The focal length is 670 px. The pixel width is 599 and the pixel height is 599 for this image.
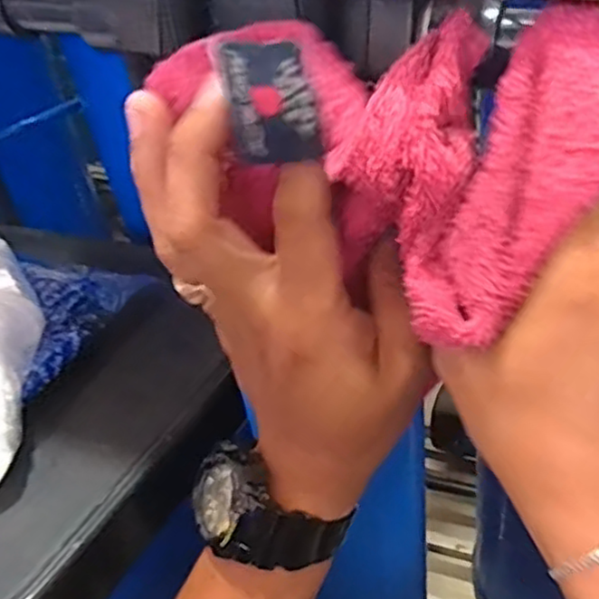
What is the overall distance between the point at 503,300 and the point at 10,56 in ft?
1.879

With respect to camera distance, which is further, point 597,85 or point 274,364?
point 274,364

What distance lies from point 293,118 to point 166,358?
0.882 feet

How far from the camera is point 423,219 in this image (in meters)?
0.224

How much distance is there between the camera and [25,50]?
64.7 cm

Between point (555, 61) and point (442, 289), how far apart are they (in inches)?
3.21

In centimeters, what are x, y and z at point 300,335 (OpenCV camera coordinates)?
(0.2, 1.4, 25.6)

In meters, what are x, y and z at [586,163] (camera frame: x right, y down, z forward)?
(0.087, -0.041, 0.196)

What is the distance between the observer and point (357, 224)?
252 mm

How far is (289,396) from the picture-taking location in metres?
0.275

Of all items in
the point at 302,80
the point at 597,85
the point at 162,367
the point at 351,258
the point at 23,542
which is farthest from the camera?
the point at 162,367

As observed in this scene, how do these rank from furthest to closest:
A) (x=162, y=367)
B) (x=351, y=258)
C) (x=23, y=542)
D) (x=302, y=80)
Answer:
1. (x=162, y=367)
2. (x=23, y=542)
3. (x=351, y=258)
4. (x=302, y=80)

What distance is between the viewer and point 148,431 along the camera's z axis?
410 millimetres

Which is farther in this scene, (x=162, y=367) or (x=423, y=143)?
(x=162, y=367)

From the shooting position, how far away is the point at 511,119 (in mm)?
217

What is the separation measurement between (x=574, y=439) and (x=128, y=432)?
275 mm

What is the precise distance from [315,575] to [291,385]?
0.329ft

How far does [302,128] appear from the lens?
0.231 metres

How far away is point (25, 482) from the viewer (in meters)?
0.380

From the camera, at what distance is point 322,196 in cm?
24.2

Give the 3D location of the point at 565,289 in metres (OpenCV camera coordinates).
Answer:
(0.083, -0.003, 0.199)

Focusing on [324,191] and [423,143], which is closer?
[423,143]

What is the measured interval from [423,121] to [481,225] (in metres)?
0.036
